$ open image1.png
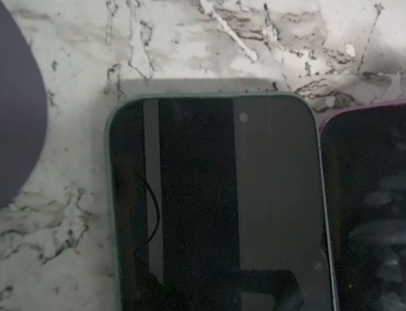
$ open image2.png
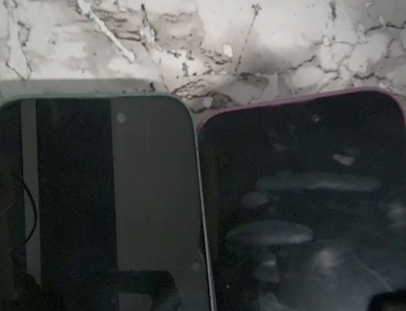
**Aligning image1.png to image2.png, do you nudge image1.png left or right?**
left

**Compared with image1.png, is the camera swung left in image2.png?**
no

